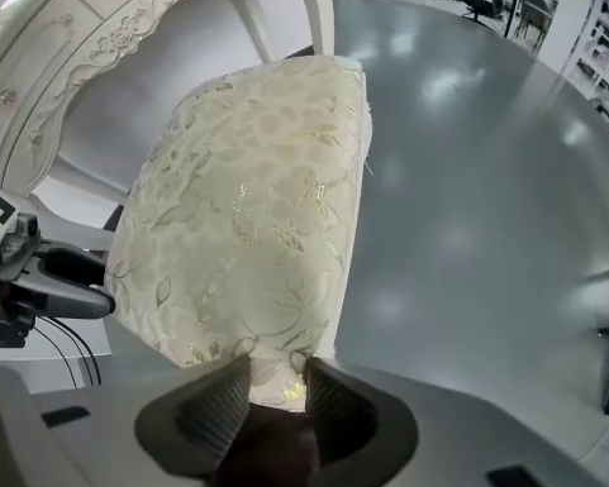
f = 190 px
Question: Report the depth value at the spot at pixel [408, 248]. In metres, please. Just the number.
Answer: 0.511

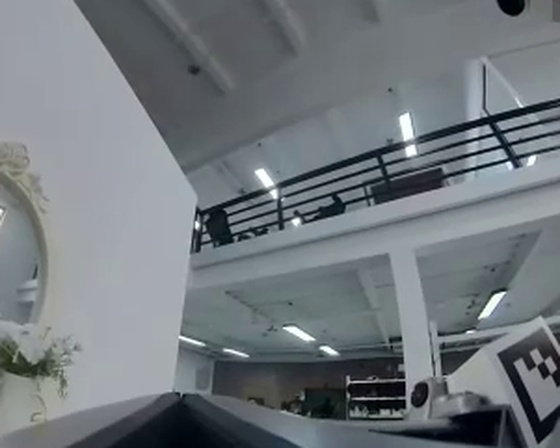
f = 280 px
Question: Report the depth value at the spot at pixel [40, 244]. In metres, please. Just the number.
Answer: 0.538

